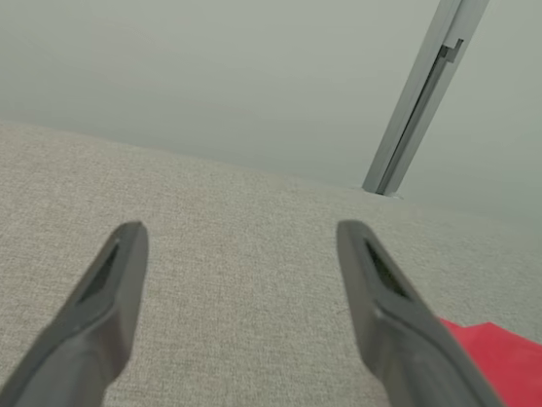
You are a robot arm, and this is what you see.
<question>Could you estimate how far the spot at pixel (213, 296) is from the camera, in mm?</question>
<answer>272 mm</answer>
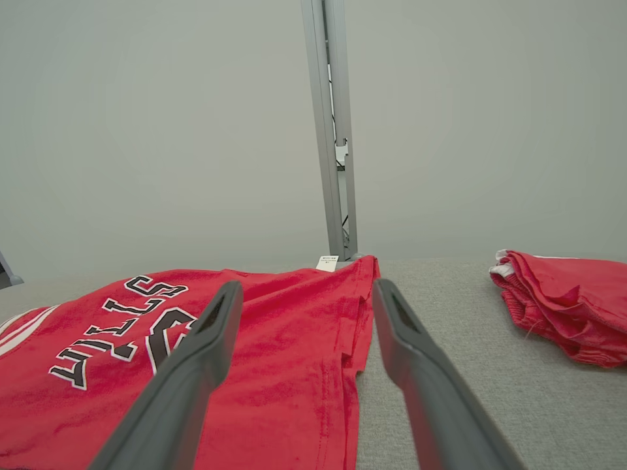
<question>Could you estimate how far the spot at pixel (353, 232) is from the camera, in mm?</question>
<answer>763 mm</answer>
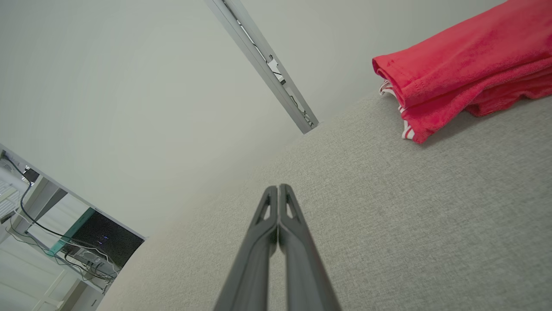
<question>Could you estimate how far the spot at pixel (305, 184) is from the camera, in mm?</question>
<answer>290 mm</answer>
